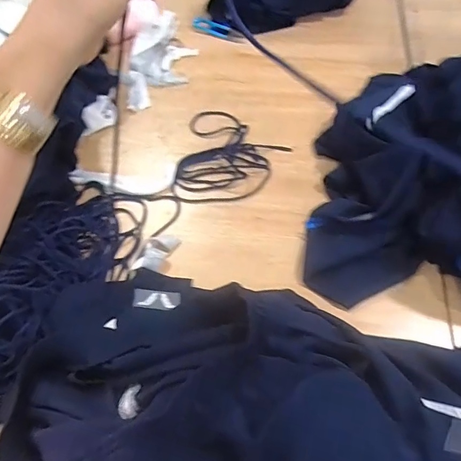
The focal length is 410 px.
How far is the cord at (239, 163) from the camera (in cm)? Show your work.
Opposite edges: (171, 190), (292, 150)
Physical size ≈ 21.7 cm
Apparent size = √((292 - 171)² + (190 - 150)²) = 127 px
Distance from the camera = focal length · physical size / apparent size = 410 · 21.7 / 127 = 70.1 cm
